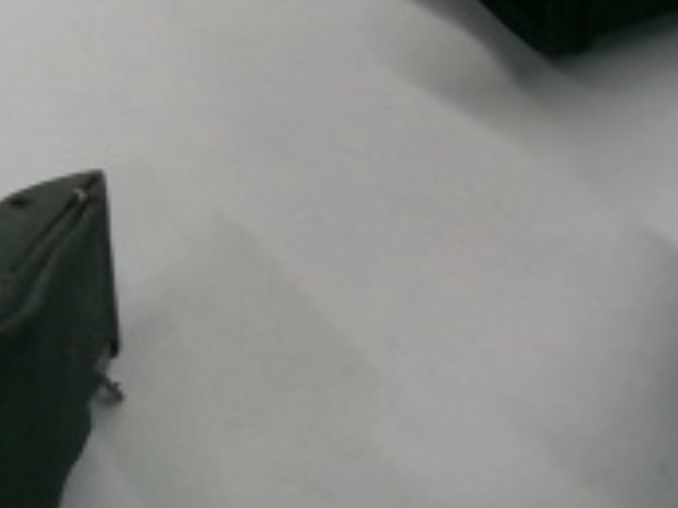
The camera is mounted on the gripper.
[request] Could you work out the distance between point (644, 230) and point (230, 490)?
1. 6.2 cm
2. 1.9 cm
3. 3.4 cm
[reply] 1
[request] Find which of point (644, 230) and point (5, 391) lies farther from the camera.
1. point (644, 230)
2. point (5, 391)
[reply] 1
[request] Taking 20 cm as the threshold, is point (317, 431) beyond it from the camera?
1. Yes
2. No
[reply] 2
